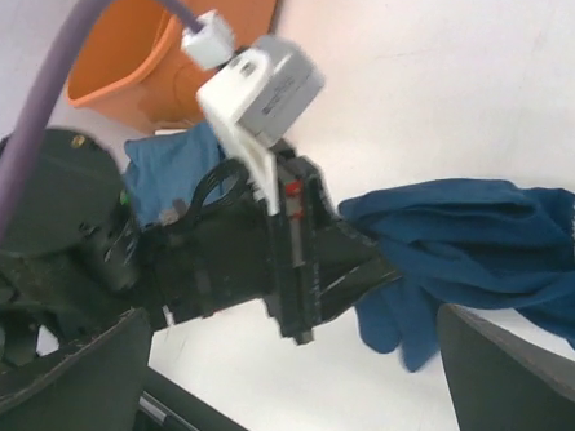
### How far is the point at x=384, y=129 from me, looking through this camera? Round it. Answer in a sentence.
The point at x=384, y=129 has a depth from the camera of 22 inches.

### Depth-wise, the point at x=421, y=121 or the point at x=164, y=398: which comes first? Answer in a sentence.
Of the point at x=164, y=398 and the point at x=421, y=121, the one nearer the lens is the point at x=421, y=121.

### Is the point at x=305, y=174 more in the foreground than the point at x=424, y=158? True or false?
True.

### What's the depth to the point at x=274, y=365? Round it. Answer in a sentence.
The point at x=274, y=365 sits 21 inches from the camera.

### Measure how far the point at x=421, y=121 and the point at x=384, y=129 are from each other. Round it. Answer in a sentence.
Between the point at x=421, y=121 and the point at x=384, y=129, the distance is 2 inches.

### Say how far the point at x=383, y=209 is from the point at x=305, y=174. Round it. Answer in a sentence.
As the crow flies, the point at x=383, y=209 to the point at x=305, y=174 is 4 inches.

### At what distance from the camera does the point at x=383, y=209 appear? Round it. Answer in a sentence.
The depth at the point at x=383, y=209 is 13 inches.

